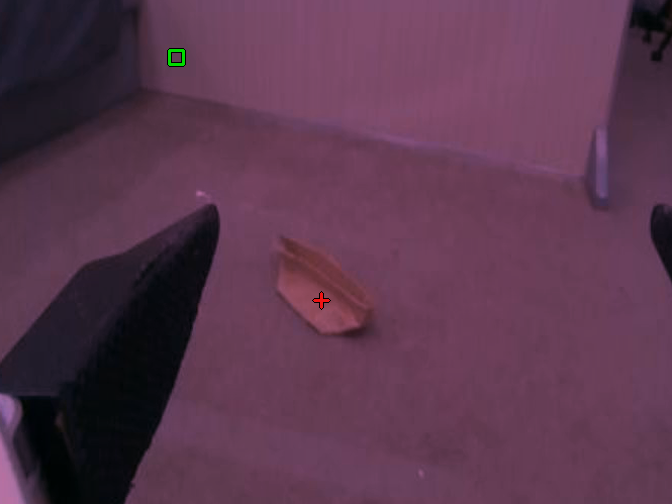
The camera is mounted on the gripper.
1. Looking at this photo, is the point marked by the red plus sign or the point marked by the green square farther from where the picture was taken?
The point marked by the green square.
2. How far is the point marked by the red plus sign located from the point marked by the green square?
Around 906 millimetres.
